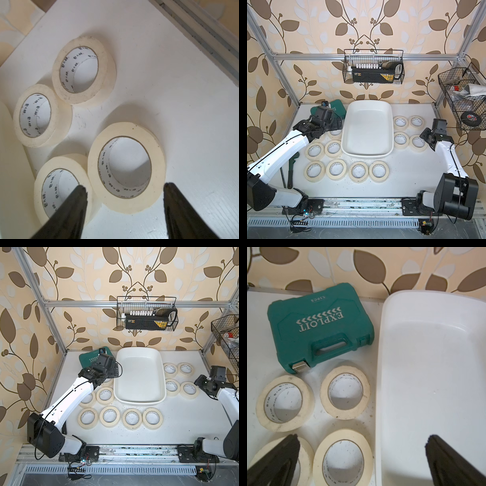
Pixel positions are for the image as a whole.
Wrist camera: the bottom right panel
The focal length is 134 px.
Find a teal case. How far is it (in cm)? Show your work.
Position in the image: (317, 330)
Opposite edges: (274, 341), (363, 308)
Size in the image = √((363 − 274)² + (341 − 308)²) = 95 px
Physical size ≈ 23.7 cm
Depth = focal length × physical size ÷ size in the image = 134 × 23.7 ÷ 95 = 33.4 cm
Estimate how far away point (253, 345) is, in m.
0.369
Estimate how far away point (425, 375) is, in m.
0.363
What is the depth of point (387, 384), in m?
0.349
